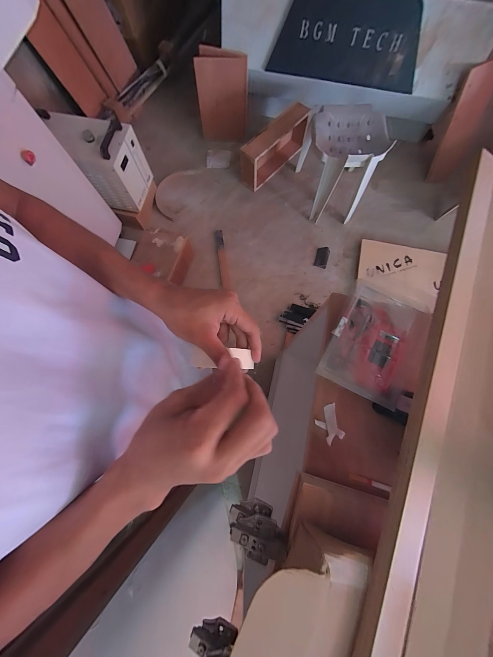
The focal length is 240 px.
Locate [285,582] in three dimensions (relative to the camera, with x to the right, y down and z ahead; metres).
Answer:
(0.037, 0.244, 0.233)

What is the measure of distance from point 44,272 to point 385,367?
0.447m

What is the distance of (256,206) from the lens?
5.384ft

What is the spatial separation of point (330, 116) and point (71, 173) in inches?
50.68

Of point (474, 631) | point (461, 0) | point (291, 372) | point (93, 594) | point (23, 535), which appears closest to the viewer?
point (23, 535)

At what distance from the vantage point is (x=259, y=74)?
1507mm

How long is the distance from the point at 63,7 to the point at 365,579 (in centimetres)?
277.5

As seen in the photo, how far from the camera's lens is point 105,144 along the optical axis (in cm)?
117.3

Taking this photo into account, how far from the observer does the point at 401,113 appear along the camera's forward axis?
1596 millimetres

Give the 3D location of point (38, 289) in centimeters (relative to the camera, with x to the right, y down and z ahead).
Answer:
(-16.8, -3.2, 19.5)

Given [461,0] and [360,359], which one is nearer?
[360,359]

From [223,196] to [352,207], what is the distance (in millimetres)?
842

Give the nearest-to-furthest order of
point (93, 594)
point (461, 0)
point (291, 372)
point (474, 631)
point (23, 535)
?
1. point (23, 535)
2. point (474, 631)
3. point (93, 594)
4. point (291, 372)
5. point (461, 0)

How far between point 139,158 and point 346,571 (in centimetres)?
181.6

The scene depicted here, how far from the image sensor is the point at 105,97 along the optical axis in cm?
170.4

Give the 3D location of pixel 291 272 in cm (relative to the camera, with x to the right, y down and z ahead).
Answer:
(28.8, -35.8, 153.6)

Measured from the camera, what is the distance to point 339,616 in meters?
0.252

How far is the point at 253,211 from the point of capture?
163.6 cm

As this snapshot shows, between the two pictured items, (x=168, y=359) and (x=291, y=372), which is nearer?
(x=168, y=359)

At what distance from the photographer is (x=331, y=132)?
1.318 metres

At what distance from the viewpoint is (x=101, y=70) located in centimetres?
164.4

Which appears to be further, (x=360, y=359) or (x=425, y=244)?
(x=425, y=244)

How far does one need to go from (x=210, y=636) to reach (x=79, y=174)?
4.946 feet
